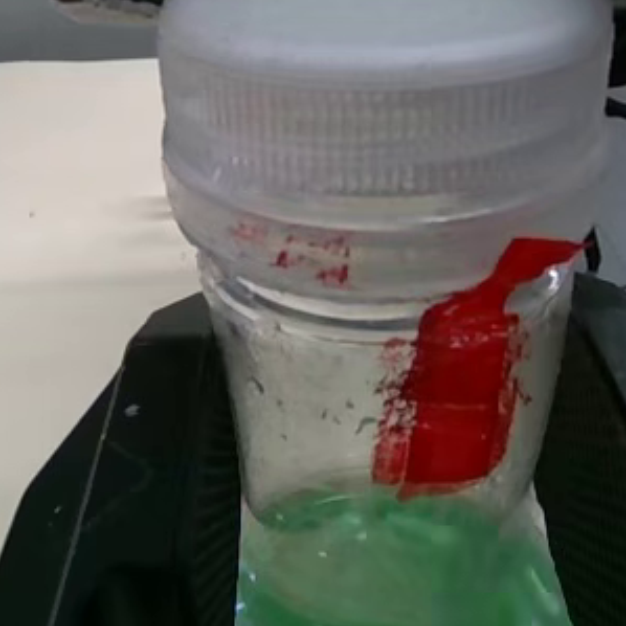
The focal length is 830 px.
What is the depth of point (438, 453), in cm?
6.9
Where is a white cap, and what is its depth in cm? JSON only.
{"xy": [361, 82], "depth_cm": 5.3}
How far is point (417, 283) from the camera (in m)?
0.06
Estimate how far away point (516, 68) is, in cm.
5.4
